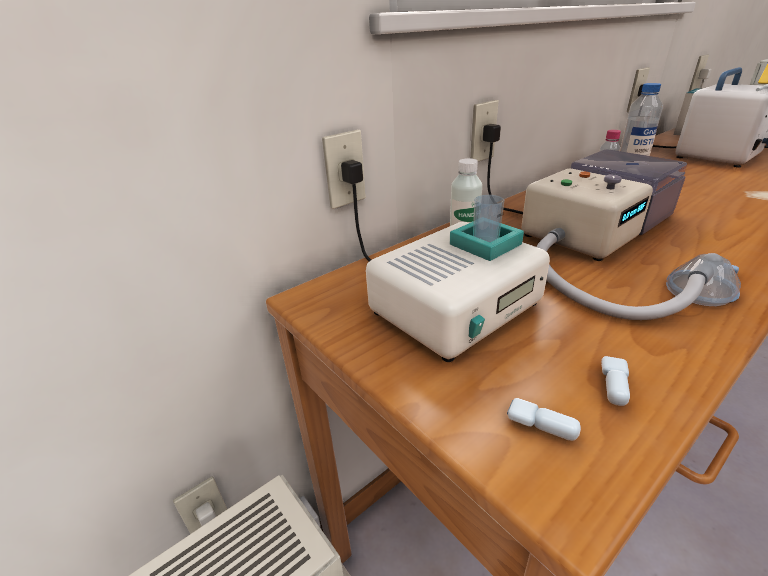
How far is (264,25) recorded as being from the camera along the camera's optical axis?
52.8cm

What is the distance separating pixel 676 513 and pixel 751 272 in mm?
779

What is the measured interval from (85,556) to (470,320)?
700 mm

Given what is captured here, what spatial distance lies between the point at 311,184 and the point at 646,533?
115.8 centimetres

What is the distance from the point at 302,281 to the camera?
0.719m

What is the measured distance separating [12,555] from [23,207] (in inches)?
19.30

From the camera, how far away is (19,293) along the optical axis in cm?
47.2

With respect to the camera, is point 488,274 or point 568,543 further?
point 488,274

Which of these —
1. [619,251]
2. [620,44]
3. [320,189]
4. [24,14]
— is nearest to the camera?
[24,14]

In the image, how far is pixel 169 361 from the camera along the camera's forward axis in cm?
61.9

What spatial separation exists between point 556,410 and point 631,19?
1125mm

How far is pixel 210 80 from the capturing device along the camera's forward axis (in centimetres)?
51.3

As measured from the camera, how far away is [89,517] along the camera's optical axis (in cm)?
63.2

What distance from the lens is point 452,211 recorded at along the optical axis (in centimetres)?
76.0

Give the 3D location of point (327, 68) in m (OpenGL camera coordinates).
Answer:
(-0.081, 0.314, -0.603)

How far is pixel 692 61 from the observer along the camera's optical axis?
141.6cm

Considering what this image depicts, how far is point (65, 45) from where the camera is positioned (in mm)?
419

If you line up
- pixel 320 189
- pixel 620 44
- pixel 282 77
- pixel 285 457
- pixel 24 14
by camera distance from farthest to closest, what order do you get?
pixel 620 44
pixel 285 457
pixel 320 189
pixel 282 77
pixel 24 14

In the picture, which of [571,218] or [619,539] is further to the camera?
[571,218]

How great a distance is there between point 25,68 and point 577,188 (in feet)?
2.400

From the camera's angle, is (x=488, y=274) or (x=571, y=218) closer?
(x=488, y=274)

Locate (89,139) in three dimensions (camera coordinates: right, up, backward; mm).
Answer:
(-322, 162, -460)

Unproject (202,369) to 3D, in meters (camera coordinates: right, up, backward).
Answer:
(-0.284, -0.128, -0.659)
